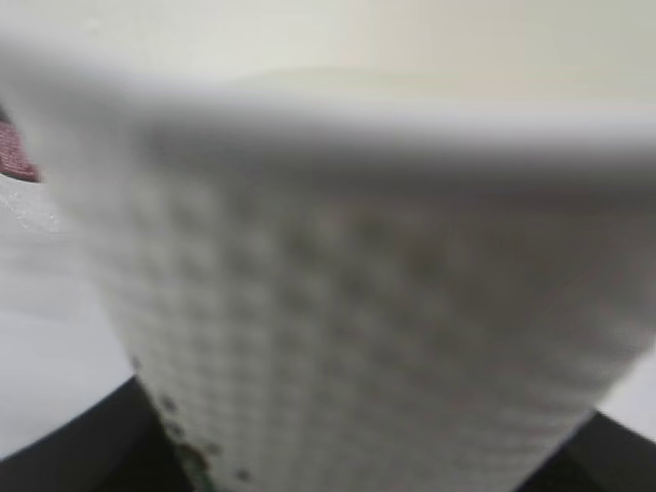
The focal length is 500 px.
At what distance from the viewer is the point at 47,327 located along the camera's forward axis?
230mm

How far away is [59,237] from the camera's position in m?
0.274

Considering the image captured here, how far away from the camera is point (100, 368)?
0.216 metres

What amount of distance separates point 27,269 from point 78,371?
0.240 feet

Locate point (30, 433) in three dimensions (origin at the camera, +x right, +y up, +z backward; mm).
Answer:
(-113, -77, -193)

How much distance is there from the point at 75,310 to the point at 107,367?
3.9 centimetres

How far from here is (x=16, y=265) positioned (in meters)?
0.256

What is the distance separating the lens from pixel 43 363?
8.49 inches

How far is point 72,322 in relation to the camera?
9.16 inches

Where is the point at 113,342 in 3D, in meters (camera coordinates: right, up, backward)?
(-0.096, -0.050, -0.226)

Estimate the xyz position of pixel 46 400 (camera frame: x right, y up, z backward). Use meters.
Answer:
(-0.112, -0.068, -0.203)

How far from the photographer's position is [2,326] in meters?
0.228

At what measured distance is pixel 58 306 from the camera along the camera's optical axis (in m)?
0.239

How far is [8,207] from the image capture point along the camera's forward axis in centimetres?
28.8
